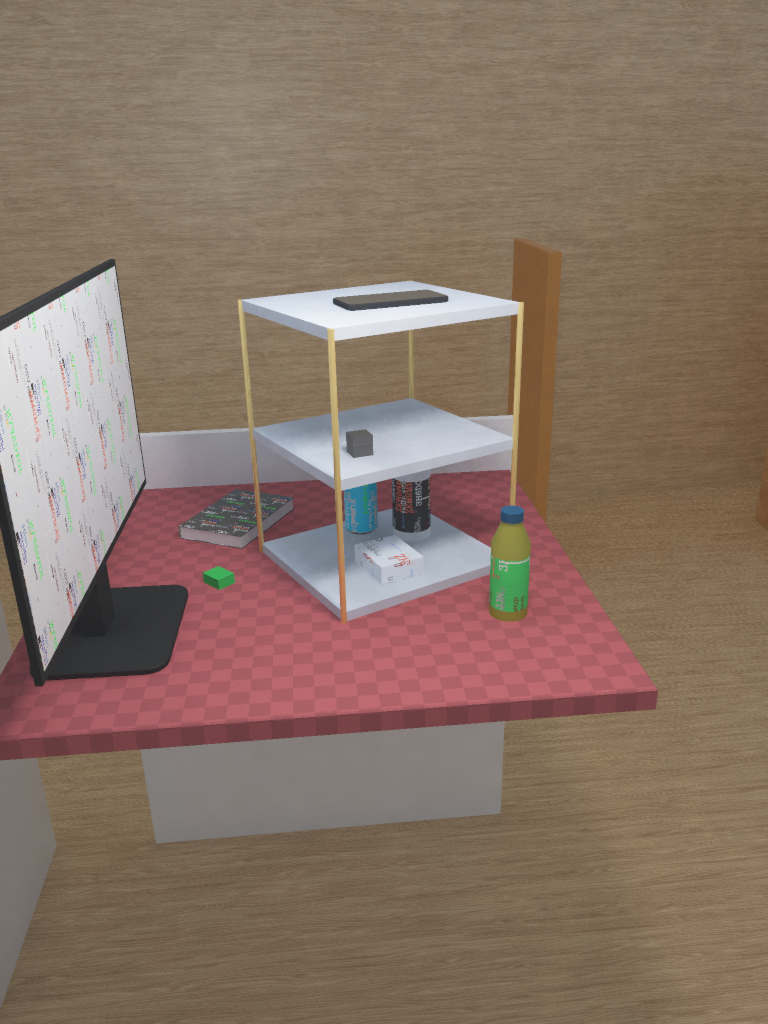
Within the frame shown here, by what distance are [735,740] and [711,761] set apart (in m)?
0.123

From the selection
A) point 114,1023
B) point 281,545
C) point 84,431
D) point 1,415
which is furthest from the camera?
point 114,1023

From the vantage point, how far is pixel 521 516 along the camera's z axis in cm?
109.0

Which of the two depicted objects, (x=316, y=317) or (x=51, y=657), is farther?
(x=316, y=317)

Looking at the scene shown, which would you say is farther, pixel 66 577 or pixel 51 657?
pixel 66 577

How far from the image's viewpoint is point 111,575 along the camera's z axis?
128.4 centimetres

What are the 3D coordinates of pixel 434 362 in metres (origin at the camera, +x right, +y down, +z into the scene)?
(0.203, -0.601, 3.405)

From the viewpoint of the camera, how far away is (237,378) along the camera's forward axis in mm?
3267

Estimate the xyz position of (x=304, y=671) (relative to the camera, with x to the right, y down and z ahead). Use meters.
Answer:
(-0.097, 0.195, 1.036)

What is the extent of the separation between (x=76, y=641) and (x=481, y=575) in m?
0.569

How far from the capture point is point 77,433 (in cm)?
98.9

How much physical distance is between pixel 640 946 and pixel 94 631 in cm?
126.4

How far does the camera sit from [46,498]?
871 mm

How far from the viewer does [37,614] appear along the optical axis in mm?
828

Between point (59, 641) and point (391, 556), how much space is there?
492mm

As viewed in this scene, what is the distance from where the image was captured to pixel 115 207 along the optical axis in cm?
295.1

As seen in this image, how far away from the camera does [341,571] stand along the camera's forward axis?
1107mm
